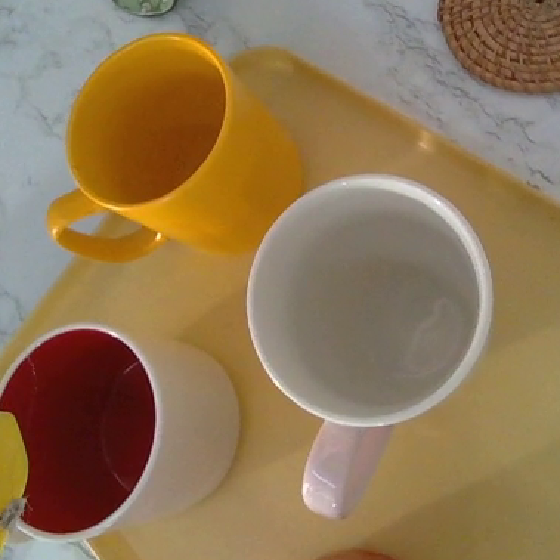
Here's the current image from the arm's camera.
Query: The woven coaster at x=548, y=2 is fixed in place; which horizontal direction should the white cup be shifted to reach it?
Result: Right.
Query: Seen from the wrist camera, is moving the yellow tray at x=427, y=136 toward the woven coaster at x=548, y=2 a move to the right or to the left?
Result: Right.
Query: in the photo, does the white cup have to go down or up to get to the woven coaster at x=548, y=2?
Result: Up.
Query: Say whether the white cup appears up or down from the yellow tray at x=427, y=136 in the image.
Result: Down.
